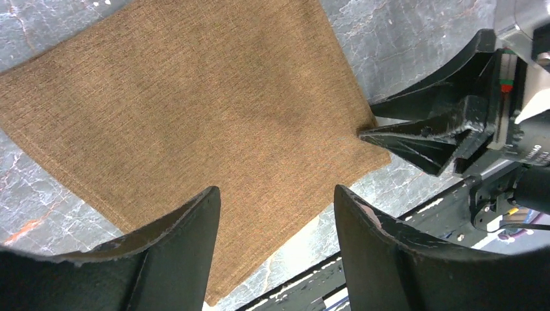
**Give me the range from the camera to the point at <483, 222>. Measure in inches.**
Approx. 16.3 inches.

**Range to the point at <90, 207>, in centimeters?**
Approx. 21.3 centimeters.

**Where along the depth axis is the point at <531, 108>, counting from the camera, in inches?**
Approx. 6.4 inches.

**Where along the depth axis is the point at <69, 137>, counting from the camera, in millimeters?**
Approx. 197 millimeters.

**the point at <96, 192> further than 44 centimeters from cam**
No.

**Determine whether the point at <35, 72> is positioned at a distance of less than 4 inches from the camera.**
No.

